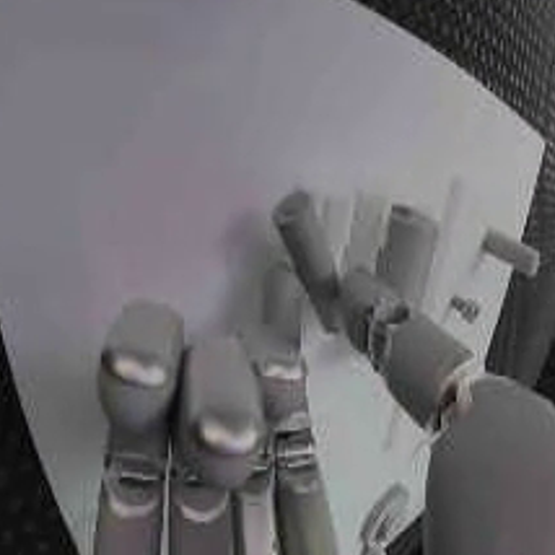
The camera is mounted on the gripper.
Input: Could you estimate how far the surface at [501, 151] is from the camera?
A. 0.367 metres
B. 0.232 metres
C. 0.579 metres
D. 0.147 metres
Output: B
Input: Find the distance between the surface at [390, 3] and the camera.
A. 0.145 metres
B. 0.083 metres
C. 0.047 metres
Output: A
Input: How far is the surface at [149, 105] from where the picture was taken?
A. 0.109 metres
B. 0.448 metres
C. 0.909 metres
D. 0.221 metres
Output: A
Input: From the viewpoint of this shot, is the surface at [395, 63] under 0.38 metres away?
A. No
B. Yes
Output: B
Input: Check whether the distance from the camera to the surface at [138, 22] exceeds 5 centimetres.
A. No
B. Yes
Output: B
